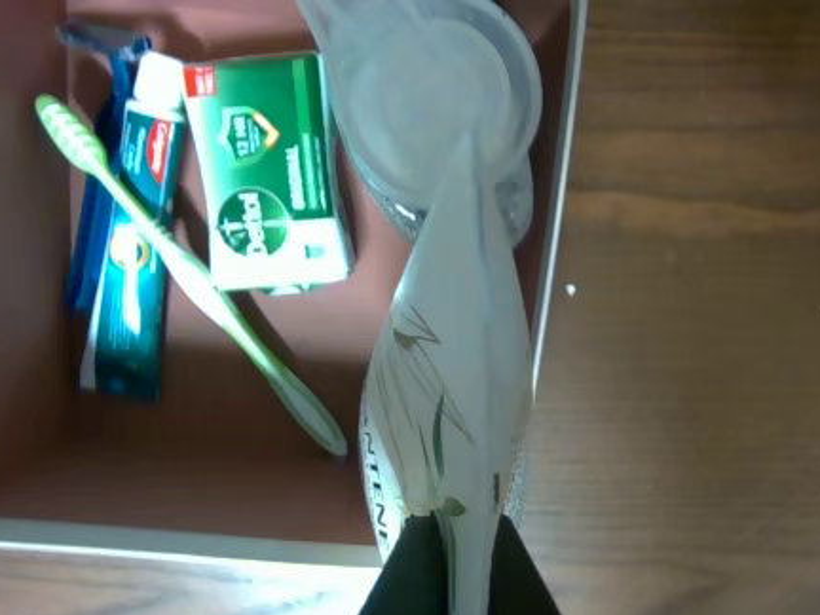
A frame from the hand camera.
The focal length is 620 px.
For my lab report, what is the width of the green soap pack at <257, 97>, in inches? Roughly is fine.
about 2 inches

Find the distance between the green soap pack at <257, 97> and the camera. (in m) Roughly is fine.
about 0.23 meters

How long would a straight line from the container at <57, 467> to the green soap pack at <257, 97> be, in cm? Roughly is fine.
about 17 centimeters

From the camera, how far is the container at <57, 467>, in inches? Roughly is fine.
about 10 inches

